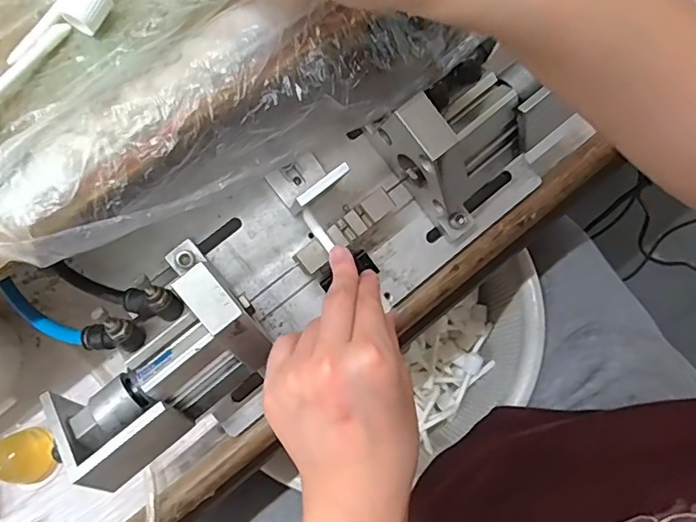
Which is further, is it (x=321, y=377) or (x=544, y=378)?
(x=544, y=378)

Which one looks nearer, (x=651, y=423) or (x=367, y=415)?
(x=367, y=415)

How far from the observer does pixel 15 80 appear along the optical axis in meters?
0.269

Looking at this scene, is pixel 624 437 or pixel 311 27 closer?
pixel 311 27

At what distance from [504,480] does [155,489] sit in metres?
0.232

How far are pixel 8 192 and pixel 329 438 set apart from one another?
0.185 metres

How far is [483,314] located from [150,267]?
0.421 meters

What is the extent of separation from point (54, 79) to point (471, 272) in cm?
28.8

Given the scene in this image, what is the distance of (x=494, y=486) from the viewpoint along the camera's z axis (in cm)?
36.0

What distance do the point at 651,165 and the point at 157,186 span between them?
0.746 feet

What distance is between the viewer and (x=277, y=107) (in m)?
0.256

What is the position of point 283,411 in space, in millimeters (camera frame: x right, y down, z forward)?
(-31, 72, 254)

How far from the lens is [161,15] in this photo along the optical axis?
10.90 inches

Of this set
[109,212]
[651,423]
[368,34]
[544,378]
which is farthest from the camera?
[544,378]

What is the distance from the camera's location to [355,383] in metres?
0.242

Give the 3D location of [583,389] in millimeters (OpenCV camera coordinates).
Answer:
(211, 115, 488)

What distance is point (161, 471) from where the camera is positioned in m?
0.356

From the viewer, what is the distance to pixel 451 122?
317 mm

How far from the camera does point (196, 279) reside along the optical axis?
277mm

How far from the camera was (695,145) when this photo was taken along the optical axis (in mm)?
225

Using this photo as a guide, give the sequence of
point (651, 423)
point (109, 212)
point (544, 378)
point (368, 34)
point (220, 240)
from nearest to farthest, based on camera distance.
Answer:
point (109, 212)
point (368, 34)
point (651, 423)
point (220, 240)
point (544, 378)

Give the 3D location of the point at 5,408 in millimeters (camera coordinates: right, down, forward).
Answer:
(-245, 105, 367)

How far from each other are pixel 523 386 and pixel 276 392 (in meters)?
0.351
